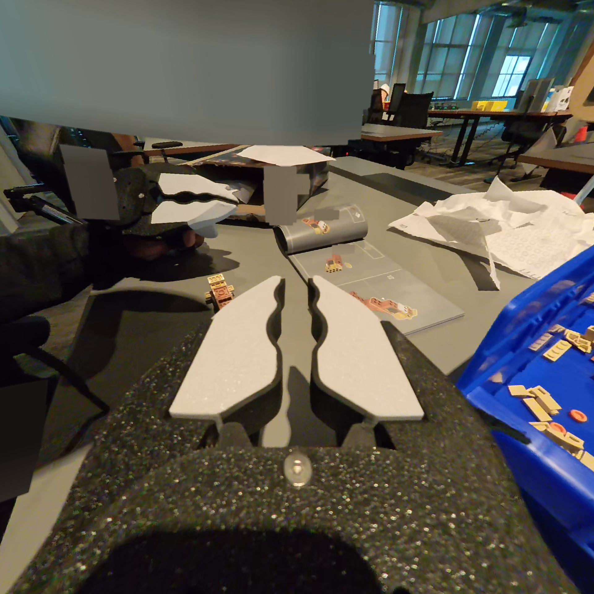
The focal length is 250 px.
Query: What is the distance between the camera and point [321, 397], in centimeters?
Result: about 7.1 cm
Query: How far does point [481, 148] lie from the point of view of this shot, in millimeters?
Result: about 4850 mm
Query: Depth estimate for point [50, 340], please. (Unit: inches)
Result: about 52.2 in
